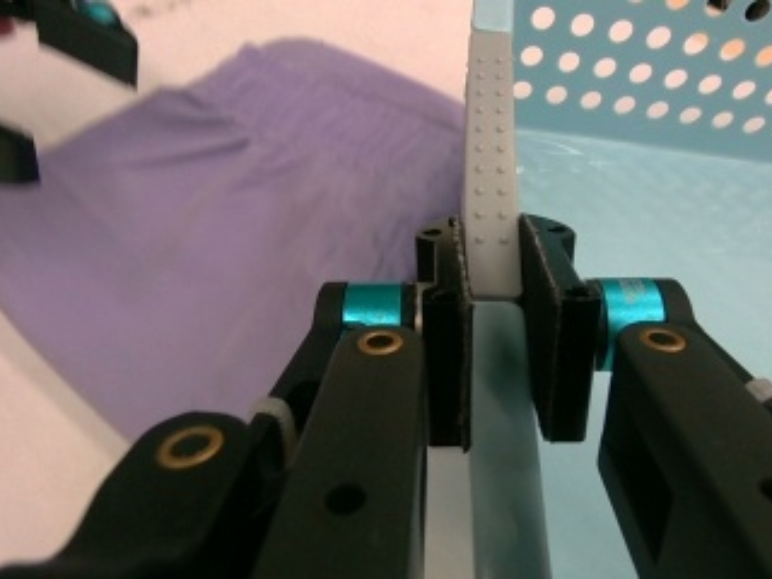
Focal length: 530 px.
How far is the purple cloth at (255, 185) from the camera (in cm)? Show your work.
Actual size: about 22.2 cm
Edges: (47, 357), (392, 73)
Size in the image = sqrt((392 - 47)^2 + (357 - 73)^2) = 447 px
Depth = focal length * actual size / size in the image = 530 * 22.2 / 447 = 26.3 cm
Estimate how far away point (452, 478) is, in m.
0.190
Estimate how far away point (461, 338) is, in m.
0.084
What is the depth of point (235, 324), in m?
0.224
